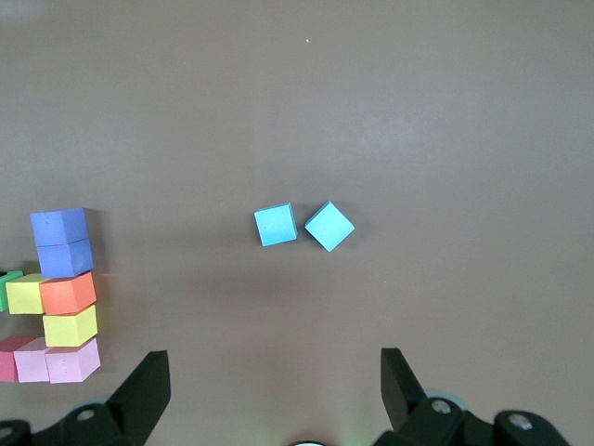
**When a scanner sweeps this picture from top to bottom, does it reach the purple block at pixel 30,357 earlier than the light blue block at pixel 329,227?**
no

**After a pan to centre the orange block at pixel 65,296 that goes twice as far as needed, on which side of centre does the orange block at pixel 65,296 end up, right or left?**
right

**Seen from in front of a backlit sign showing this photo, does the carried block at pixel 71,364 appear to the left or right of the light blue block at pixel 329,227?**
left

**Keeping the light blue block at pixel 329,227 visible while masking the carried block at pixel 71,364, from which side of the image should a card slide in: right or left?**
left

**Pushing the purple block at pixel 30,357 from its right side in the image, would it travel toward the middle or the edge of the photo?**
the edge

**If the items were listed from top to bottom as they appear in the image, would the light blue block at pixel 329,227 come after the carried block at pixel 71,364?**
no

